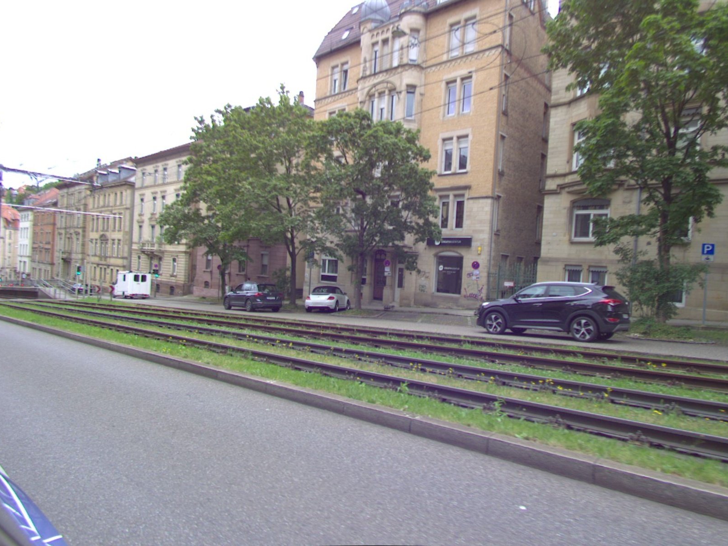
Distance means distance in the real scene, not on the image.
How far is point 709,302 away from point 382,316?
45.2 ft

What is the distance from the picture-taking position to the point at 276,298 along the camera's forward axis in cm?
2410

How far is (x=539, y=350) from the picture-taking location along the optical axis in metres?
9.28

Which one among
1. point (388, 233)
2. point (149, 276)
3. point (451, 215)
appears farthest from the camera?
point (149, 276)

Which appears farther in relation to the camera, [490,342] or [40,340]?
[40,340]

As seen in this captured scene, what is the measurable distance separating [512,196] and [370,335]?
17.4 metres

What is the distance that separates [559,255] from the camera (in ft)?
72.6

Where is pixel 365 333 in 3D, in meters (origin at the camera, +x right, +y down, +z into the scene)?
(0.05, 1.65, 12.66)

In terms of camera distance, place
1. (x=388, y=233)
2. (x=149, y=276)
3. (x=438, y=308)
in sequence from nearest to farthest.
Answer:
(x=388, y=233) → (x=438, y=308) → (x=149, y=276)

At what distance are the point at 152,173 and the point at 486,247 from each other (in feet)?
151

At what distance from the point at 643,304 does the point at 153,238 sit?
54750 mm

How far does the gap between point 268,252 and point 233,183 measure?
11927mm

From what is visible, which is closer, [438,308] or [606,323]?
[606,323]

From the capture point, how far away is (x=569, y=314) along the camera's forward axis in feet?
41.2

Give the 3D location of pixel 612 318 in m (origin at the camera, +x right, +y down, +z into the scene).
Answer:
(6.56, 1.17, 11.80)

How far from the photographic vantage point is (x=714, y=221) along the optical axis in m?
17.9

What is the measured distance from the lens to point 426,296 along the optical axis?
27.5 meters

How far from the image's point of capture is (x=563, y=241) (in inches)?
867

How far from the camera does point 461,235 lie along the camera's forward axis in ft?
84.9

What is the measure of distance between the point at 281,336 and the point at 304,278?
2858 cm

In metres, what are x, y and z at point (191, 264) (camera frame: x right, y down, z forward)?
(-18.64, -0.93, 49.64)

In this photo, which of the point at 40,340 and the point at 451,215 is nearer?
the point at 40,340

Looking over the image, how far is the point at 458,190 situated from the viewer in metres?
26.2
